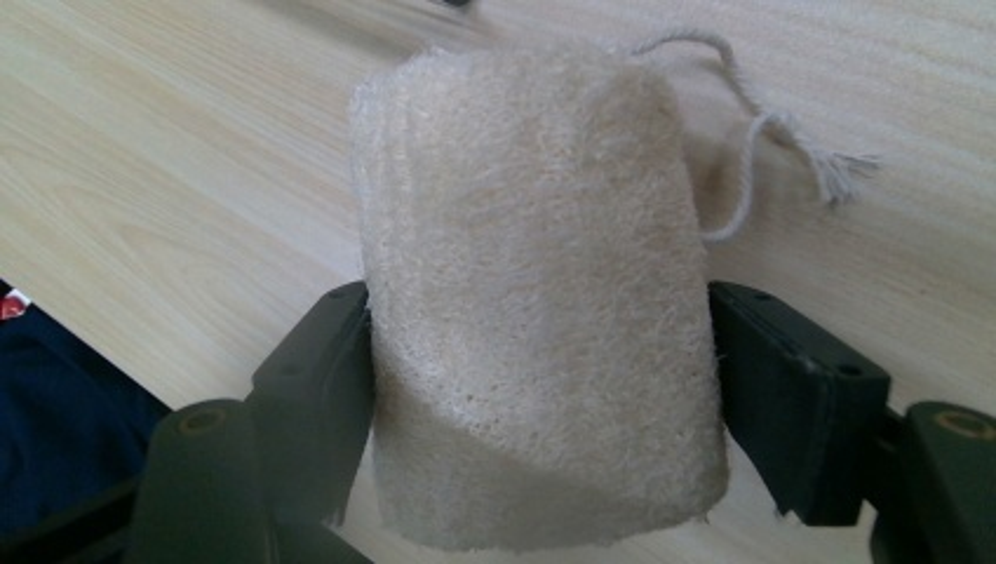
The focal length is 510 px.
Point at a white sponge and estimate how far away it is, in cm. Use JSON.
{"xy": [548, 426], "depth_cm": 7.7}
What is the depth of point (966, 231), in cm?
10.5
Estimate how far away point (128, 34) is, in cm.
18.3
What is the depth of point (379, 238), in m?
0.080
